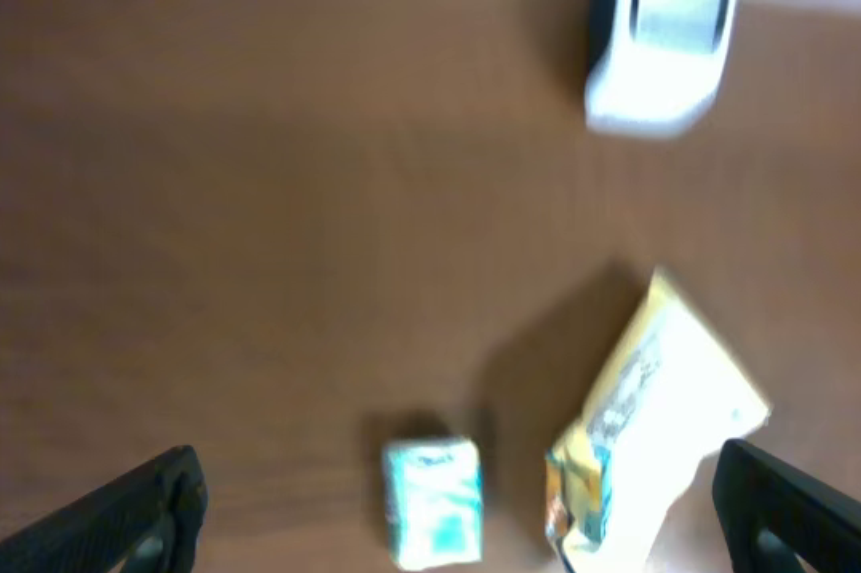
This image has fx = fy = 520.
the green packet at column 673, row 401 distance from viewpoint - 12.7 in
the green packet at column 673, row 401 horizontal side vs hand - Right
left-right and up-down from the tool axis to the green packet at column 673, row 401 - Right: 5.2 in, down: 5.2 in
